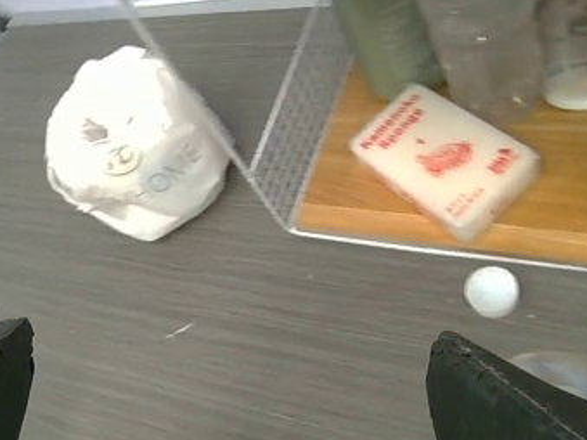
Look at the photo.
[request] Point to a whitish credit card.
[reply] I can't spot any whitish credit card.
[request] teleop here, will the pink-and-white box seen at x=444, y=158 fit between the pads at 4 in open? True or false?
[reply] True.
